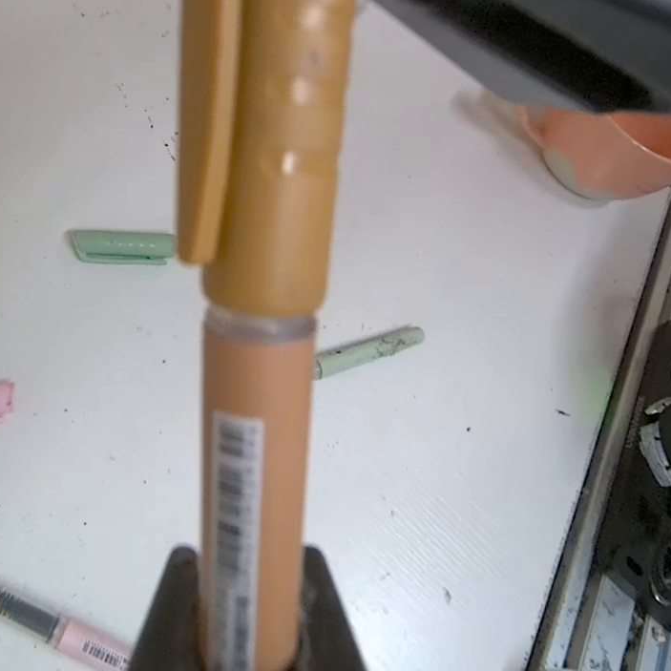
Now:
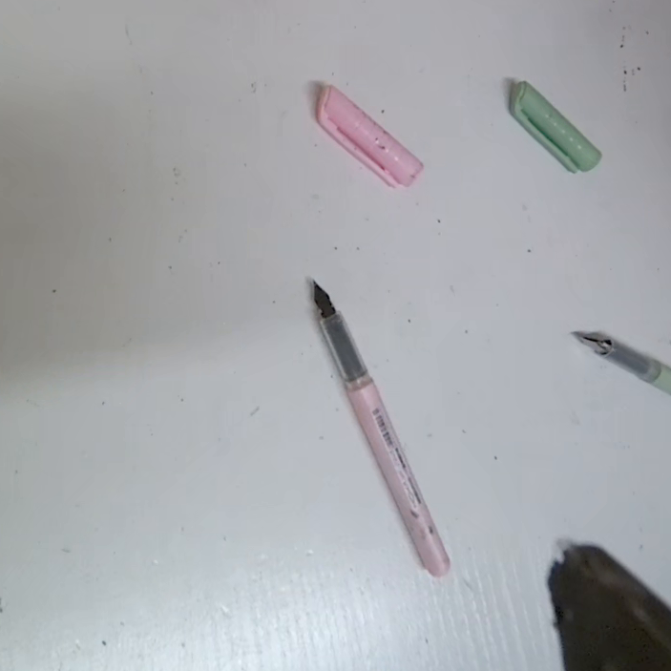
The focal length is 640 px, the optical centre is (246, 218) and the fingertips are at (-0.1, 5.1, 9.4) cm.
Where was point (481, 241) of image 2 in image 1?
[113, 392]
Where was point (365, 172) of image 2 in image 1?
out of view
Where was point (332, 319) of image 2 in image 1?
[1, 598]
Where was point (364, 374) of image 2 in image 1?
[59, 621]
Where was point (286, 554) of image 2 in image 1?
out of view
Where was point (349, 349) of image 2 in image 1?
[34, 612]
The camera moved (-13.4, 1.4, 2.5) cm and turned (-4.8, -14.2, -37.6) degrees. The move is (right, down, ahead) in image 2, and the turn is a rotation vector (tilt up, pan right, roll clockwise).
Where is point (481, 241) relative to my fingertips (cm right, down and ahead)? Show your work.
Same point in image 1: (113, 392)
Lens distortion: small
Without the rotation = (113, 392) rotated by (4.8, 14.2, 37.6) degrees = (206, 272)
Shift in x = 206 − 481 = -275 px
Pixels from centre = 206 − 246 = -40 px
Depth = (focal length × move right − pixels from centre × move ahead) / shift = (640 × (-13.4) − (-40) × 2.5) / (-275) = (-8576 − (-100)) / (-275) = -8476 / (-275) = 30.8 cm
Right of the camera = (x − centre x) × depth / focal length = (481 − 246) × 30.8 / 640 = 11.3 cm
Down from the camera = (y − centre y) × depth / focal length = (241 − 218) × 30.8 / 640 = 1.1 cm
From the fingertips = (right, down, depth) − fingertips = (11.3, 1.1, 30.8) − (-0.1, 5.1, 9.4) = (11.4, -4.0, 21.4) cm
Would closing now pinch that exact spot? no
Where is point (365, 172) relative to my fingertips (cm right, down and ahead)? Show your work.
Same point in image 1: out of view, so can't triangulate
Estimated depth ≈ 30.2 cm
Right of the camera ≈ 5.6 cm
Down from the camera ≈ -2.0 cm
From the fingertips = (right, down, depth) − fingertips = (5.6, -2.0, 30.2) − (-0.1, 5.1, 9.4) = (5.7, -7.1, 20.8) cm
Would closing now pinch that exact spot? no
